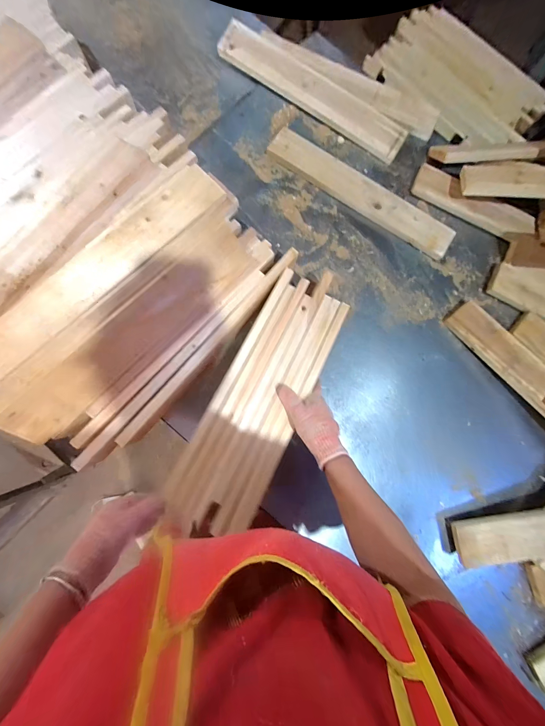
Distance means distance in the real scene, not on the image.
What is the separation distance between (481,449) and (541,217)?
0.645m

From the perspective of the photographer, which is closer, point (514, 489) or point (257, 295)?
point (257, 295)

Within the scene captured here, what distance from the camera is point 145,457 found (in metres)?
1.223

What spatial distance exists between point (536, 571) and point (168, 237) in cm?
101.8

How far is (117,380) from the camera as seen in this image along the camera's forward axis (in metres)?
0.475

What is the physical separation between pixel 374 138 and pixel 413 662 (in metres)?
0.948

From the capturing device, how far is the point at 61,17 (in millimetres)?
682

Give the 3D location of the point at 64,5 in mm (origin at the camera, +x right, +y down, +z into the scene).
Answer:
(-541, -927, 686)

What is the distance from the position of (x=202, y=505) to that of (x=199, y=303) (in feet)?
1.184

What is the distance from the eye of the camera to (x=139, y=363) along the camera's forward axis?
1.580 ft

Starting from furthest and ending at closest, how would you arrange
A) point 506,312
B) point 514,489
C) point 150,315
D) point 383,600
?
point 506,312, point 514,489, point 150,315, point 383,600

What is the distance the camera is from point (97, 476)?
3.613 ft

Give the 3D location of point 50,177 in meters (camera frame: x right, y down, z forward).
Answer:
(-0.437, -0.366, 0.520)

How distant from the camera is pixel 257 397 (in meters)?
0.497

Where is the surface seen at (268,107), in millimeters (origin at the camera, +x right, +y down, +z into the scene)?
(-11, -659, 681)

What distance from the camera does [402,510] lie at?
576 mm

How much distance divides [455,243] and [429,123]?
32.3 centimetres

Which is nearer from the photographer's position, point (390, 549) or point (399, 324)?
point (390, 549)

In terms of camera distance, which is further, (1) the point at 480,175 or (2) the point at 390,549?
(1) the point at 480,175

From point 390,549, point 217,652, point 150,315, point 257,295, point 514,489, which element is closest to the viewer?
point 217,652

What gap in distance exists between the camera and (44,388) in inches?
16.51

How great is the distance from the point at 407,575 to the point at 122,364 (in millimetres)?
530

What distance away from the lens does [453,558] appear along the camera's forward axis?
576 mm
